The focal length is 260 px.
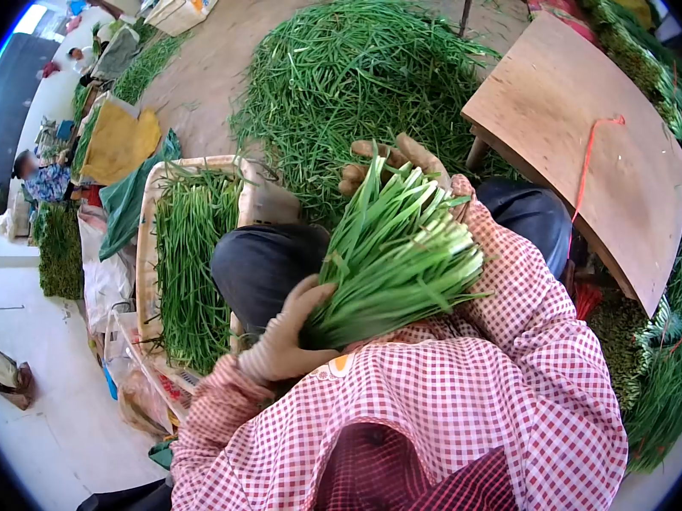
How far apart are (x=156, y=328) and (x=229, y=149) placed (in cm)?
76.9

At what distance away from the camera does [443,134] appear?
0.645m

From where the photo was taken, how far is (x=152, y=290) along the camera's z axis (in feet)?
2.377

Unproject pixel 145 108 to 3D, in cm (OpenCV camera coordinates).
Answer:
(-139.2, -102.2, 123.6)

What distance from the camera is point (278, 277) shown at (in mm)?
435

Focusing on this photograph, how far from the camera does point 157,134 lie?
1.151 meters

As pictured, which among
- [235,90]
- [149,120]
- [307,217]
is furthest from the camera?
[149,120]

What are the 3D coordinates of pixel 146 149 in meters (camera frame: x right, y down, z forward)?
(-1.185, -0.633, 1.162)

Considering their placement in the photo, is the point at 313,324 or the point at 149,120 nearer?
the point at 313,324

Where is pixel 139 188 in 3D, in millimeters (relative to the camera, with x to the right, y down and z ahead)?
(-1014, -325, 990)

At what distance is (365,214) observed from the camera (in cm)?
29.6

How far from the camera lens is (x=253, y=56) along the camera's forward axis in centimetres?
94.0

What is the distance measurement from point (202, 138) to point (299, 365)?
1196 millimetres

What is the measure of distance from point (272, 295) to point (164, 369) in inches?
23.85

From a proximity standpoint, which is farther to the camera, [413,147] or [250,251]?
[250,251]

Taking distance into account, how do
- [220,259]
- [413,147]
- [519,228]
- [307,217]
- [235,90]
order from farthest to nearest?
[235,90] → [307,217] → [220,259] → [519,228] → [413,147]

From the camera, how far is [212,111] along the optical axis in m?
1.017

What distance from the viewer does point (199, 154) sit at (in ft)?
3.410

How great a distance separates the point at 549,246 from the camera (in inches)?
11.16

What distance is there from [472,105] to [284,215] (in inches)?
23.82

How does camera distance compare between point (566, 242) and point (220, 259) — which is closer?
point (566, 242)

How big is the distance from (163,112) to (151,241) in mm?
1051

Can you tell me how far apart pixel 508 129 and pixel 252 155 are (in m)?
0.908
